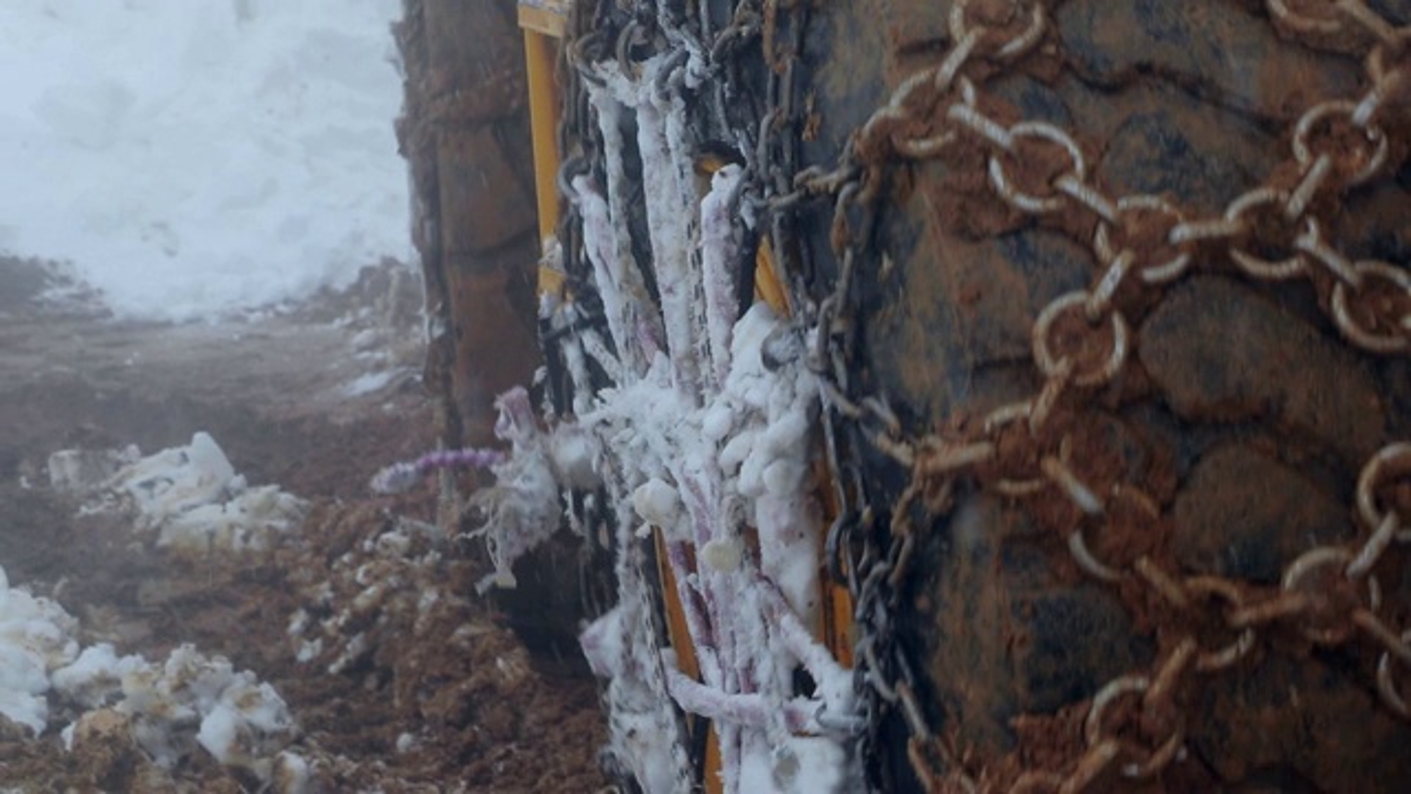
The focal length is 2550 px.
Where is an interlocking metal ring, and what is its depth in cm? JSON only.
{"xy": [1350, 115], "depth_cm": 200.0}
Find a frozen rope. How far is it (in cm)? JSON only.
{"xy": [431, 464], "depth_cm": 363.7}
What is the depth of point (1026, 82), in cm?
202.8
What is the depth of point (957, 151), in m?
2.017
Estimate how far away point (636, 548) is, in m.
2.613
